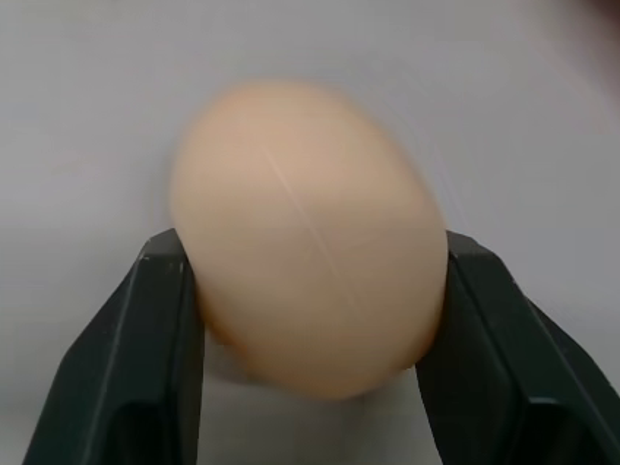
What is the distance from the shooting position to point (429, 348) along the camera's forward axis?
8.2 centimetres

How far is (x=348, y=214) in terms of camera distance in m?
0.073

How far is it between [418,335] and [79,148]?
74 mm

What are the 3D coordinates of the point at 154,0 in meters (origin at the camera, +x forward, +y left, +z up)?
(0.128, 0.036, 0.054)

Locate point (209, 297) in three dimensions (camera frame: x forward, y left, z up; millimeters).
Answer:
(76, 13, -9)

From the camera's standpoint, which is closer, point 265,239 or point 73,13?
point 265,239

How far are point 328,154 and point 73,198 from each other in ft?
0.177

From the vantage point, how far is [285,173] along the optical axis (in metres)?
0.073

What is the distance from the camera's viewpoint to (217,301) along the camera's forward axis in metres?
0.076

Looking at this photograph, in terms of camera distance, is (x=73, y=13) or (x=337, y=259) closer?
(x=337, y=259)

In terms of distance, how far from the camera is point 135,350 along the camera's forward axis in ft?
0.207

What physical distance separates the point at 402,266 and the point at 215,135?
0.031 meters

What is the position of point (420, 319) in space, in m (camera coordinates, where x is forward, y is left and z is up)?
(0.077, -0.014, -0.011)

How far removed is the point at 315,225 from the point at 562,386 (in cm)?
3.3

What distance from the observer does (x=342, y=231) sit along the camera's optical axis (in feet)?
0.237

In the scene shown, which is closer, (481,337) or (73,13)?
(481,337)

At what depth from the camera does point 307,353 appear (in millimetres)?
74

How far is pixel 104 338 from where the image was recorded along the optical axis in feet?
0.215

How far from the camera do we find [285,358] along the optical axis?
0.075 m
